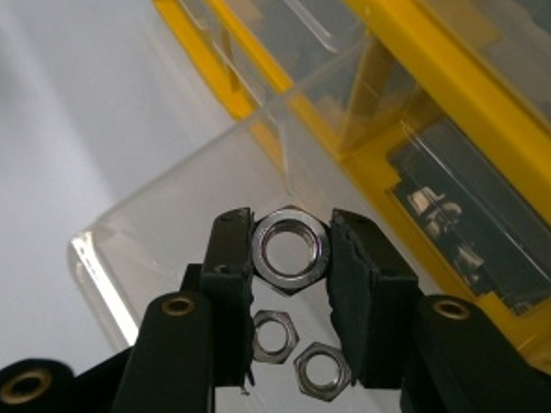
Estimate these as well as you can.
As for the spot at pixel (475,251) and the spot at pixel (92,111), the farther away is the spot at pixel (92,111).
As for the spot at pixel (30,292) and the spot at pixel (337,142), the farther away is the spot at pixel (30,292).
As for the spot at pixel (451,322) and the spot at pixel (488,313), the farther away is the spot at pixel (488,313).
